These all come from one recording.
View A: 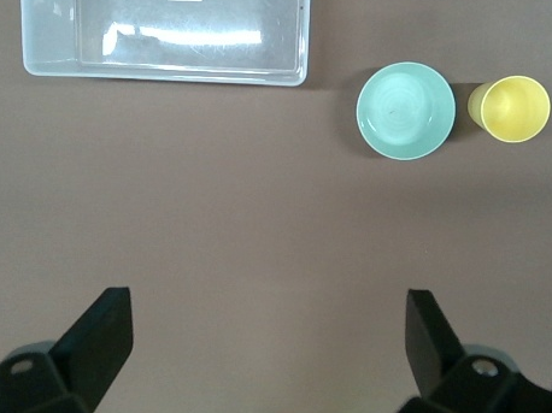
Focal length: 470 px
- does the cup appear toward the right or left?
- right
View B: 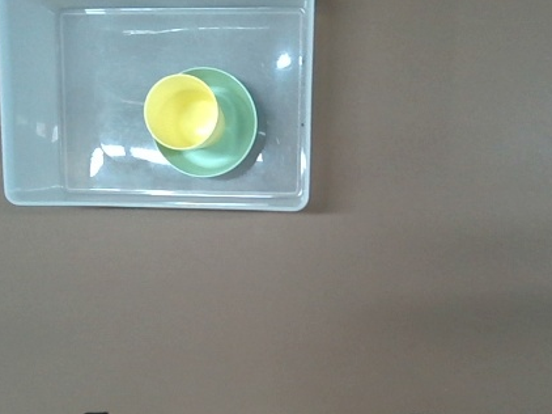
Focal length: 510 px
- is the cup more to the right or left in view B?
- left
